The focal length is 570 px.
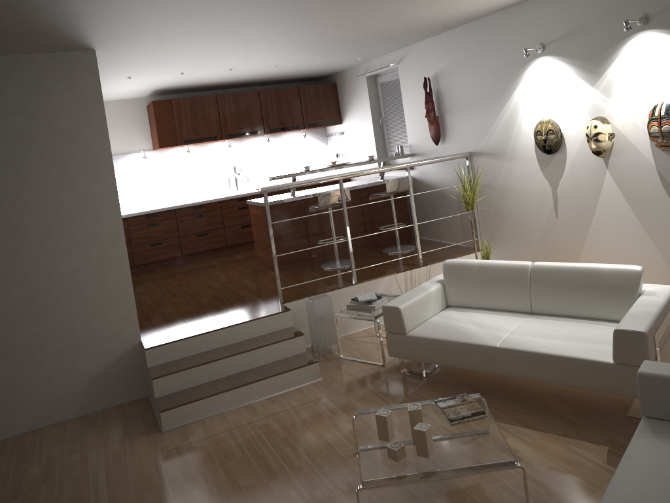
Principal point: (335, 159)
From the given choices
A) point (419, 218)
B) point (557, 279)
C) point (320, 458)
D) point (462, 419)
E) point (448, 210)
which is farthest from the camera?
point (419, 218)

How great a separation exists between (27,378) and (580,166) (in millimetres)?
4646

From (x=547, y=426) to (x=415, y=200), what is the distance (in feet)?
13.0

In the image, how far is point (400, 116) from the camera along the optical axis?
7461mm

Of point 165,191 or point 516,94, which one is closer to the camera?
point 516,94

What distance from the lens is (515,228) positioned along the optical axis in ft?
18.4

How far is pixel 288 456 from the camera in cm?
344

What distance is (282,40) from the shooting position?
5296 mm

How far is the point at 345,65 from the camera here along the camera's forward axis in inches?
306

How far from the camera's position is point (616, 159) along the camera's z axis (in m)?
4.44

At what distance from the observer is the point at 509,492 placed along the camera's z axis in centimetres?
282

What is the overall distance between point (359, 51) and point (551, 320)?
3.81 meters

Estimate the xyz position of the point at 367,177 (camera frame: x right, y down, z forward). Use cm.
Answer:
(47, 26, 824)

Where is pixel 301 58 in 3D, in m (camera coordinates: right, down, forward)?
(-0.39, -1.16, 6.58)

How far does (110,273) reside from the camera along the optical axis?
455cm

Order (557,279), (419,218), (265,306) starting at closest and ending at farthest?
(557,279) → (265,306) → (419,218)

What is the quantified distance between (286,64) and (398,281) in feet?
9.55

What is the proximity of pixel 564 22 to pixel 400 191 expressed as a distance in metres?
2.59

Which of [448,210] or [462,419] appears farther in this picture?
[448,210]

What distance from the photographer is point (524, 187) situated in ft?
17.7

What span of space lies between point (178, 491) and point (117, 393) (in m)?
1.56

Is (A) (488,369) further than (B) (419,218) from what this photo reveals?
No

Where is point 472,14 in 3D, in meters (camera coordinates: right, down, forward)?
(1.28, -1.35, 5.34)
